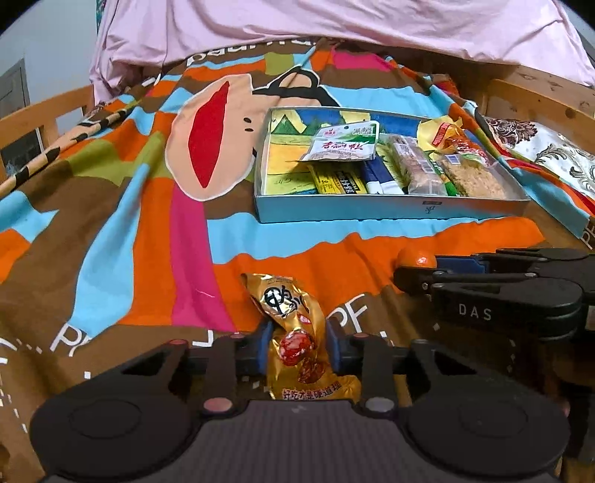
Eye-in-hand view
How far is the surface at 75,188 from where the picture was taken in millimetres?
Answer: 225 millimetres, roughly.
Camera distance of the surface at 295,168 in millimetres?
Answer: Approximately 353 millimetres.
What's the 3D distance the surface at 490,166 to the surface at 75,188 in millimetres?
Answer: They're about 555 millimetres apart.
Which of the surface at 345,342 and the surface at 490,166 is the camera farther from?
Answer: The surface at 490,166 is further.
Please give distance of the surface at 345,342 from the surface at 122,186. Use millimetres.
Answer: ~272 millimetres
